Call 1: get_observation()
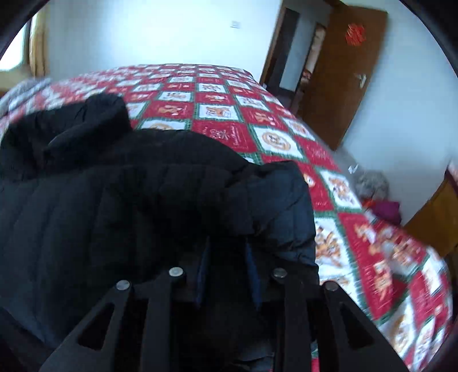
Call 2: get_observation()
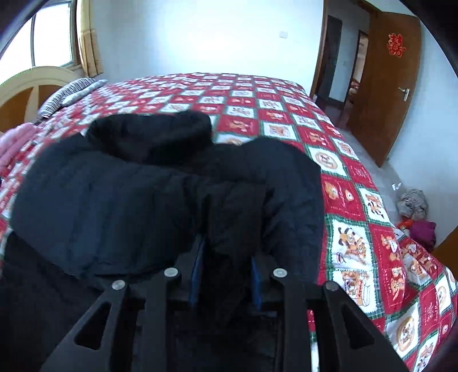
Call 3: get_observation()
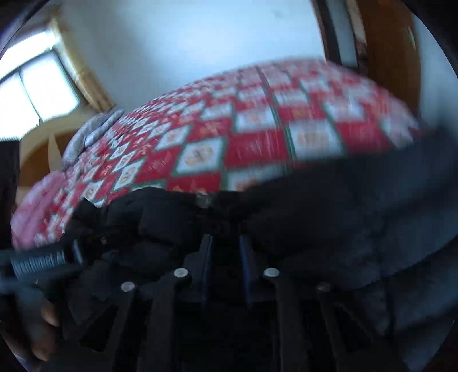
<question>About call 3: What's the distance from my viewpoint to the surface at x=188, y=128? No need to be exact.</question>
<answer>~38 cm</answer>
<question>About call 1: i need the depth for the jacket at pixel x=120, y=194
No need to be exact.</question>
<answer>~10 cm</answer>
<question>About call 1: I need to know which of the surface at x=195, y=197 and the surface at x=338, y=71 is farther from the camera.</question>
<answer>The surface at x=338, y=71</answer>
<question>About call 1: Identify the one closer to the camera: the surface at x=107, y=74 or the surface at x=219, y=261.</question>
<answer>The surface at x=219, y=261</answer>
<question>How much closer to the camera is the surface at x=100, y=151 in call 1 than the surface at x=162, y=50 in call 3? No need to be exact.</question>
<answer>117 cm</answer>
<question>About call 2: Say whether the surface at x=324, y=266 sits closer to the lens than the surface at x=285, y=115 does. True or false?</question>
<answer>True</answer>
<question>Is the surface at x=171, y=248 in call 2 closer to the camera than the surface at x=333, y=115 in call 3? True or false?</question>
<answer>True</answer>
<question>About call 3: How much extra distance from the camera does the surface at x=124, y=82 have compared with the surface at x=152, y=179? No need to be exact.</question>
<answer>~125 cm</answer>
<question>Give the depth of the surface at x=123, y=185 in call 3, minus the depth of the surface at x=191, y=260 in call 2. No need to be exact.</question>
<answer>24 cm</answer>
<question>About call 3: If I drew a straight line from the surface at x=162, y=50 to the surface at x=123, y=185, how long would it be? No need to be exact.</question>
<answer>~187 cm</answer>
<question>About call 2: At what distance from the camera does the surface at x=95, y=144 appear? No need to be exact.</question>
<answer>~22 cm</answer>
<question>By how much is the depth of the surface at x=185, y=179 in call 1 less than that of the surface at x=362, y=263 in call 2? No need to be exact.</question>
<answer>4 cm</answer>
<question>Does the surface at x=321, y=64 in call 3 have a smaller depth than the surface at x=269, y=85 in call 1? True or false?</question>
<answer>True</answer>
